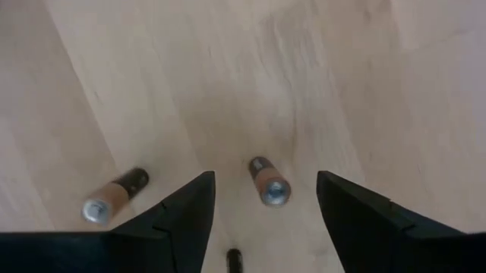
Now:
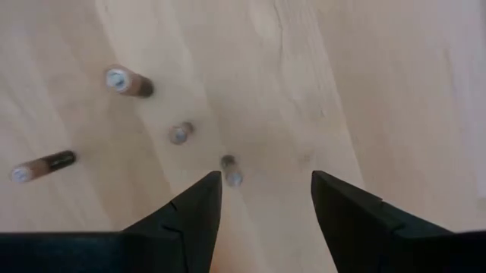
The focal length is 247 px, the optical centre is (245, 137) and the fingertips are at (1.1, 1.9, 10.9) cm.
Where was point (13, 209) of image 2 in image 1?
out of view
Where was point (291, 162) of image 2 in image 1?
[309, 257]
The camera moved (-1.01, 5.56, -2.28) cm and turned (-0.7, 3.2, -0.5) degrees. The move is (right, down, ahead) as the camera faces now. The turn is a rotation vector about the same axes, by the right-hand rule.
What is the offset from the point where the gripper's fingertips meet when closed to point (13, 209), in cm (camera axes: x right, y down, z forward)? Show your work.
Match in image 1: out of view, so can't triangulate
Depth by eye ≈ 15.7 cm
Right of the camera ≈ -15.0 cm
Down from the camera ≈ 4.6 cm
Offset = (right, down, depth) − fingertips = (-15.0, 4.6, 15.7) − (1.1, 1.9, 10.9) = (-16.1, 2.7, 4.8) cm
Between the fingers? no
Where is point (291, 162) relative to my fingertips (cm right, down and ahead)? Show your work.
Match in image 1: (309, 257)
Lens distortion: small
With the camera's turn undone = (309, 257) rotated by (0.7, -3.2, 0.5) degrees = (293, 252)
Shift in y = 252 − 162 = 90 px
Pixels from centre = 252 − 137 = 115 px
Depth = (focal length × move down − pixels from centre × move ahead) / shift = (247 × 5.56 − 115 × (-2.28)) / 90 = (1373.32 − (-262.2)) / 90 = 1635.52 / 90 = 18.2 cm
Right of the camera = (x − centre x) × depth / focal length = (291 − 245) × 18.2 / 247 = 3.4 cm
Down from the camera = (y − centre y) × depth / focal length = (162 − 137) × 18.2 / 247 = 1.8 cm
Offset = (right, down, depth) − fingertips = (3.4, 1.8, 18.2) − (1.1, 1.9, 10.9) = (2.3, -0.1, 7.3) cm
Between the fingers? no
